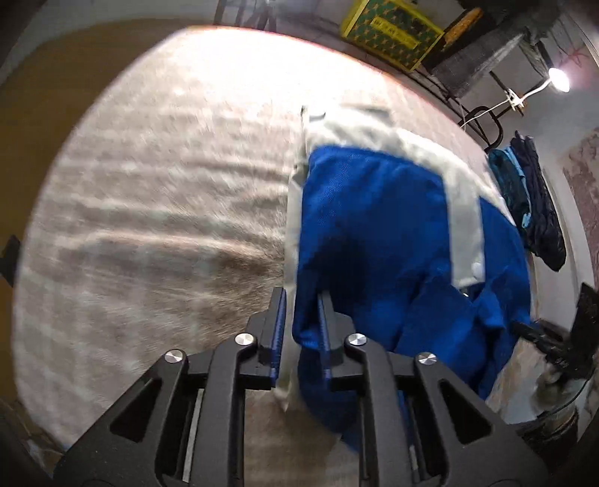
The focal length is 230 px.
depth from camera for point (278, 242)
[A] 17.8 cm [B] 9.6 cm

A

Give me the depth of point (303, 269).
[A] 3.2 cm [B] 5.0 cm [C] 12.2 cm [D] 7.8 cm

C

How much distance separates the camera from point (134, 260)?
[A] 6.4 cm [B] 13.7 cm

B

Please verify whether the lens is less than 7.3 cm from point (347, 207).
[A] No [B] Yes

A

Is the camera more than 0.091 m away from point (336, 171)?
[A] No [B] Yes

B

